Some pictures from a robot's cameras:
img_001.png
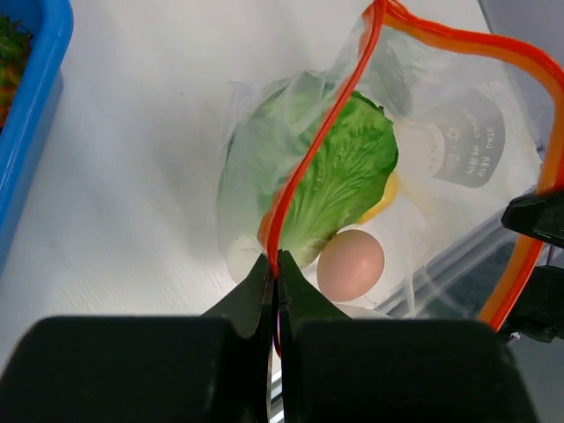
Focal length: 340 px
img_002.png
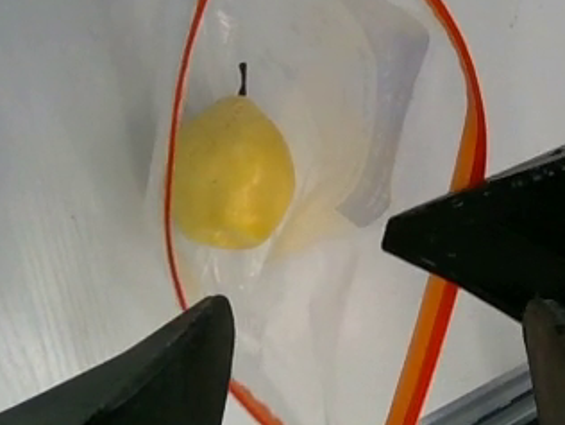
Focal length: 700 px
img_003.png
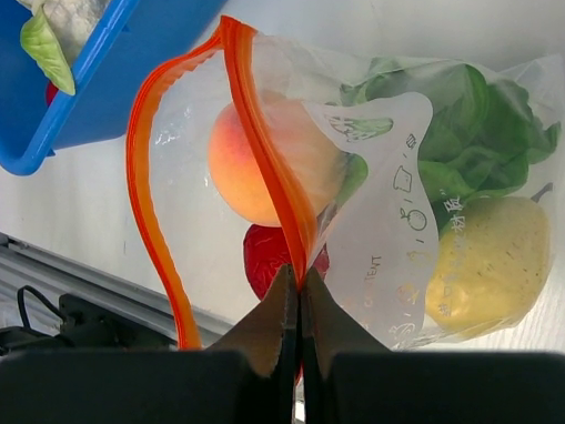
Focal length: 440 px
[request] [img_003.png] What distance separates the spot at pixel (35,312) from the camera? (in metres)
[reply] about 0.670 m
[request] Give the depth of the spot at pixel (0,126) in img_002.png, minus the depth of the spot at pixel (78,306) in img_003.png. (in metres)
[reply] -0.192 m
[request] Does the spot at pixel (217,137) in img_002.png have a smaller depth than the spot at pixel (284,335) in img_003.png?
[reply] no
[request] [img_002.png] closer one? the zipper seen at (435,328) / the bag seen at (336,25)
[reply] the zipper
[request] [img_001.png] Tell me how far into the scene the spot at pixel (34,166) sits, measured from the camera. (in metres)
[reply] about 0.339 m
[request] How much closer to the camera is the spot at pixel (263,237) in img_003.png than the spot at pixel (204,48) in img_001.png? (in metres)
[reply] 0.140 m
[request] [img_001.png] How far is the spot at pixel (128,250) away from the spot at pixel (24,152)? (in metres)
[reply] about 0.155 m
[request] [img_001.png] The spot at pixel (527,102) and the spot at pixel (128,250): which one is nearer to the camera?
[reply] the spot at pixel (128,250)
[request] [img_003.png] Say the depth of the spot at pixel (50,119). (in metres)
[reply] about 0.375 m
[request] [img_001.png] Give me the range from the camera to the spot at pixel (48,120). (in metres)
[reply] about 0.343 m
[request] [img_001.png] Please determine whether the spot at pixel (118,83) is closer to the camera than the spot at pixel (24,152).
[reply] no
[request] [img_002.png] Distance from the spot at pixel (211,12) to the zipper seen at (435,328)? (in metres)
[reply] about 0.300 m
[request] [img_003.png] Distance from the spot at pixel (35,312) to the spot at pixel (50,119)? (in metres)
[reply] about 0.415 m
